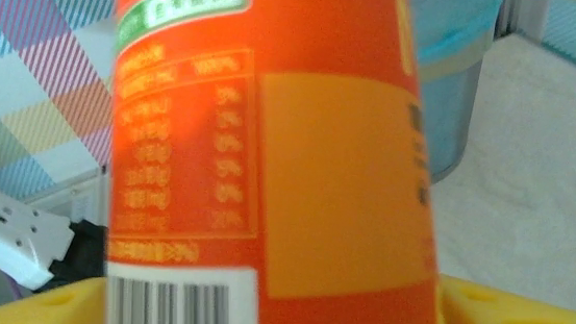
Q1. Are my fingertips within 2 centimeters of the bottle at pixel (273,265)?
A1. no

